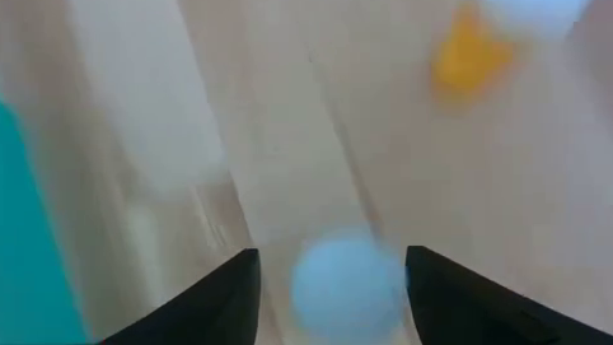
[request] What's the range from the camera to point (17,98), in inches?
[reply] Estimated at 6.7 in.
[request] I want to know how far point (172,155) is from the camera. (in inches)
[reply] About 6.4 in.
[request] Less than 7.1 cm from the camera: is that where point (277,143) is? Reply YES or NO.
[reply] NO.
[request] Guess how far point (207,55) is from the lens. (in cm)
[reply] It's 16.8 cm away.
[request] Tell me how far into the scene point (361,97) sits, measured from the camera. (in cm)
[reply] Estimated at 16.3 cm.
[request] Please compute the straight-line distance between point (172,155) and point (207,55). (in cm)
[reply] They're about 4.3 cm apart.
